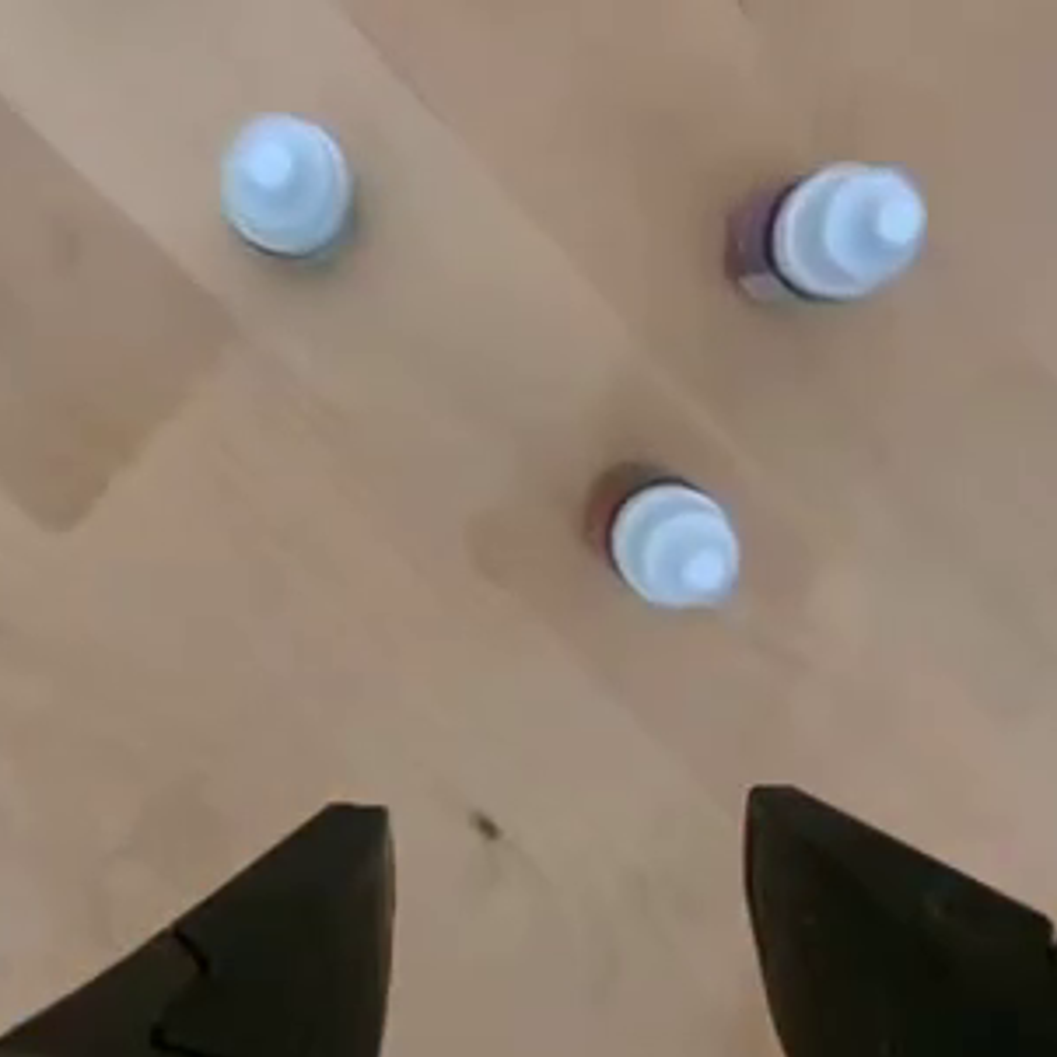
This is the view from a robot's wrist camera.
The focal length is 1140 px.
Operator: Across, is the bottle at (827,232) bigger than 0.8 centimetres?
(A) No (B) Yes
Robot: B
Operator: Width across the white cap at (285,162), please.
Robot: 1.8 centimetres.
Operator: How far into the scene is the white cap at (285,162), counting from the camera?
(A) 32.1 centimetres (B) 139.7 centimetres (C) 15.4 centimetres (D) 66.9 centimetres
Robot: C
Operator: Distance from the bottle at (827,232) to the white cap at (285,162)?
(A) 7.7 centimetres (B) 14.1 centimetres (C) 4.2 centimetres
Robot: A
